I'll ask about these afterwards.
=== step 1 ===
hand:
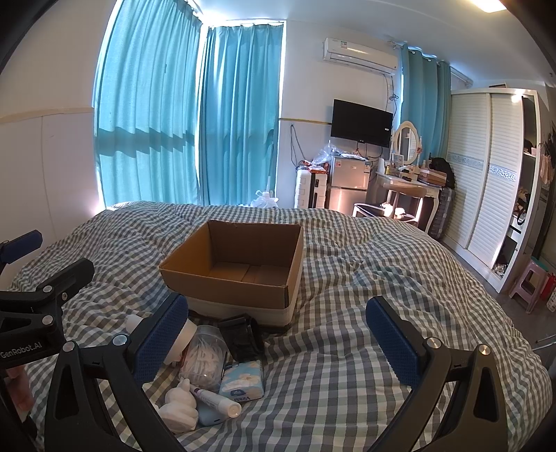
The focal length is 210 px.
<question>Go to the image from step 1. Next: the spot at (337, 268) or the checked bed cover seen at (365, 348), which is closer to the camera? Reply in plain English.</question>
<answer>Checking the spot at (337, 268) against the checked bed cover seen at (365, 348), the one with less depth is the checked bed cover seen at (365, 348).</answer>
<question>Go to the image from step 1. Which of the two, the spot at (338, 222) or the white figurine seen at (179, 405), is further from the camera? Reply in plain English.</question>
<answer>Comparing the spot at (338, 222) with the white figurine seen at (179, 405), the object at greater depth is the spot at (338, 222).</answer>
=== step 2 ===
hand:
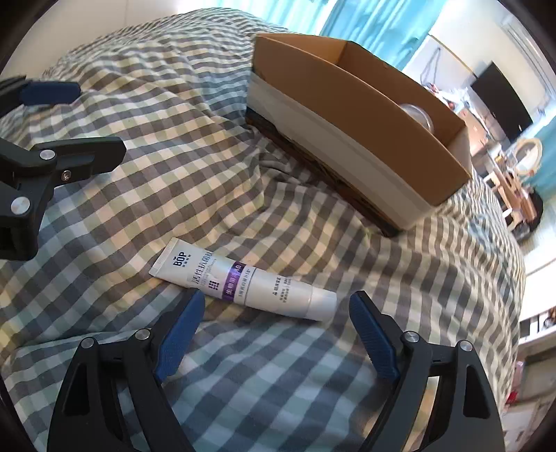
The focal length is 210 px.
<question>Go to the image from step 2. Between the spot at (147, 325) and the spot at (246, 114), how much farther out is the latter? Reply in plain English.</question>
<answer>The spot at (246, 114) is farther from the camera than the spot at (147, 325) by 11.7 cm.</answer>
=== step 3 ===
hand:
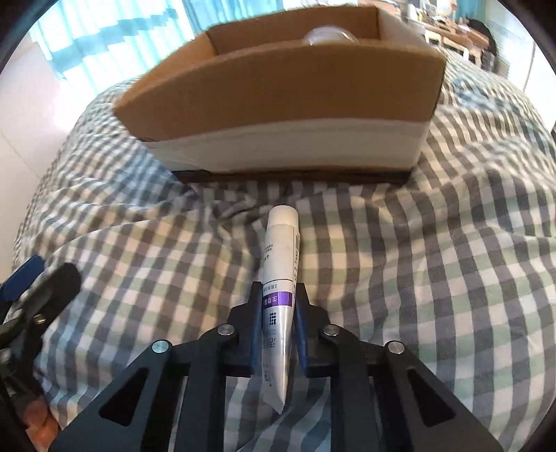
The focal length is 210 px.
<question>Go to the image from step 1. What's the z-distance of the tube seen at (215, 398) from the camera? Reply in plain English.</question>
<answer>The tube seen at (215, 398) is at a depth of 17.8 cm.</answer>
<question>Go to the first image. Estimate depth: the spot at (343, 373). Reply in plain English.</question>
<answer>The estimated depth of the spot at (343, 373) from the camera is 18.9 cm.</answer>
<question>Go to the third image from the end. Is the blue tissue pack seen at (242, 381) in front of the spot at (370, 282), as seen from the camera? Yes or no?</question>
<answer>Yes.</answer>
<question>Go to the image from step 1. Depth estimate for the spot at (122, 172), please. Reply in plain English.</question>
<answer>The picture puts the spot at (122, 172) at a depth of 105.7 cm.</answer>
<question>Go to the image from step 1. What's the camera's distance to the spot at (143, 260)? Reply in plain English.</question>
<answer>The distance between the lens and the spot at (143, 260) is 43.7 cm.</answer>
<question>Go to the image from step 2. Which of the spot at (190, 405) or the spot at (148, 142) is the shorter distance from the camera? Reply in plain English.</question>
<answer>From the camera's viewpoint, the closer of the spot at (190, 405) and the spot at (148, 142) is the spot at (190, 405).</answer>
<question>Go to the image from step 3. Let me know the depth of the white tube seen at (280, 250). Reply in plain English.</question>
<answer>The estimated depth of the white tube seen at (280, 250) from the camera is 11.2 cm.</answer>
